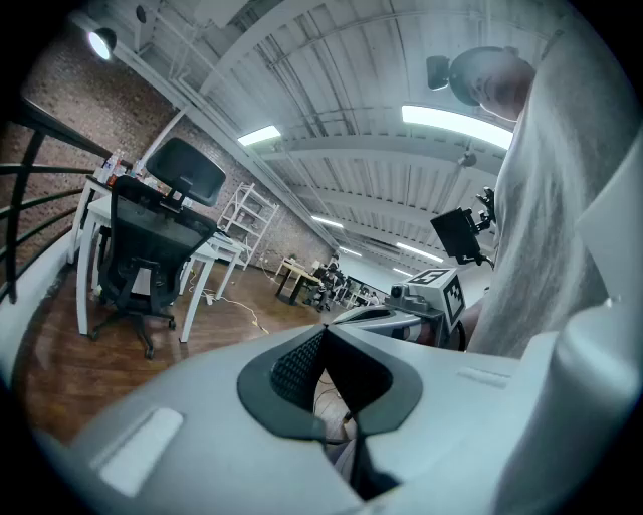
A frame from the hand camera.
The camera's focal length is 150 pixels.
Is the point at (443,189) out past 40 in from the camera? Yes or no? Yes.
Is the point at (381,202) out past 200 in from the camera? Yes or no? No.
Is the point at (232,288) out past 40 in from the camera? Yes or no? Yes.
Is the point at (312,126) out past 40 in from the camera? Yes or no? Yes.
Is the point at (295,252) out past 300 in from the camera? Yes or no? No.
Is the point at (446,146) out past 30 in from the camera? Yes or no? Yes.
